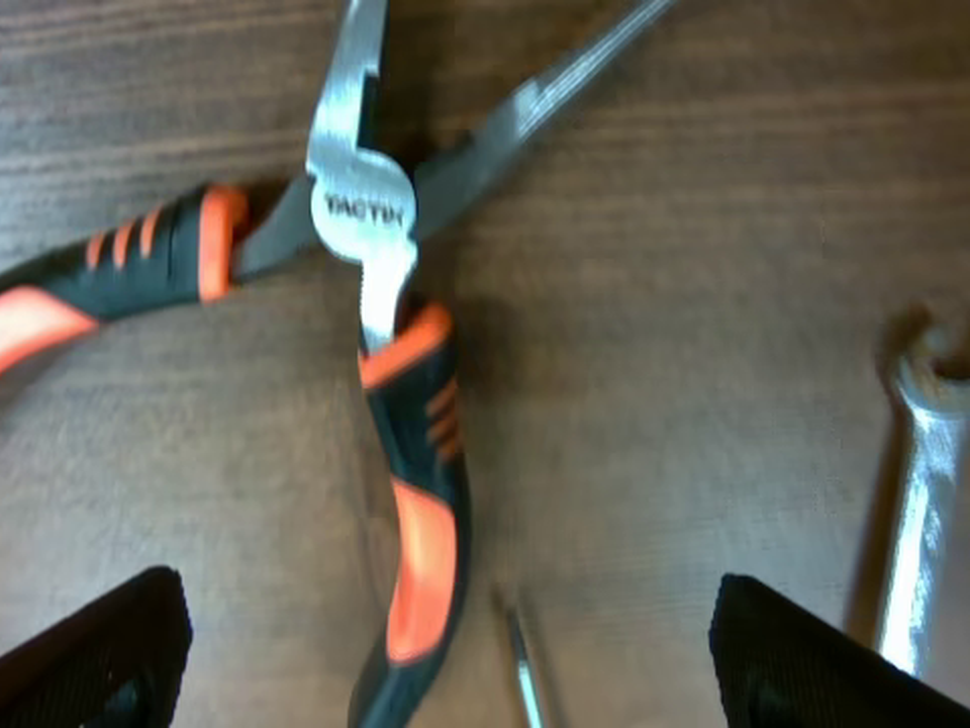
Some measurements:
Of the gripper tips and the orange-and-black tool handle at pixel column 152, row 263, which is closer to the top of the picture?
The orange-and-black tool handle at pixel column 152, row 263 is closer to the top edge than the gripper tips.

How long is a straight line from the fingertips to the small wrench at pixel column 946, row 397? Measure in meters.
About 0.105 m from the small wrench at pixel column 946, row 397.

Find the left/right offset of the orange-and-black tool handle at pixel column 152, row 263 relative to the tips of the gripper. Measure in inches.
It comes to 1.8 in left.

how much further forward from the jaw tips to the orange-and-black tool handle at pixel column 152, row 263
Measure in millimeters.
24 mm ahead.

